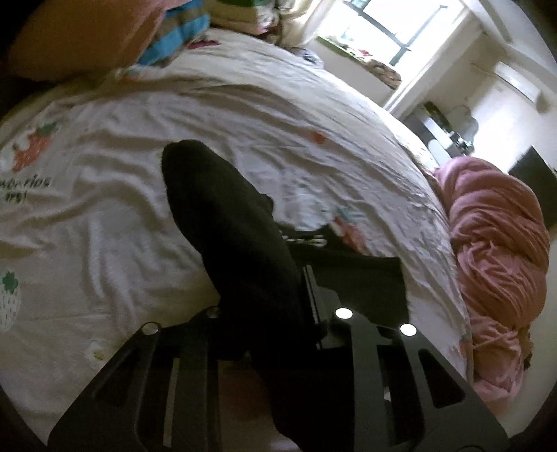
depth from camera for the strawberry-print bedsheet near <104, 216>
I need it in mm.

Estimated at 189 millimeters.

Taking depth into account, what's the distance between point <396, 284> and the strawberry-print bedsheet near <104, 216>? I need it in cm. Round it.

Best guess: 43 centimeters.

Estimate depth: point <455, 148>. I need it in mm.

About 1712 millimeters.

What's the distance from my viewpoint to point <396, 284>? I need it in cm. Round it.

Maybe 30 centimeters.

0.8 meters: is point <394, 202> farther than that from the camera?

No.

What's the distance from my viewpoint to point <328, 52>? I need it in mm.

1881 millimeters.

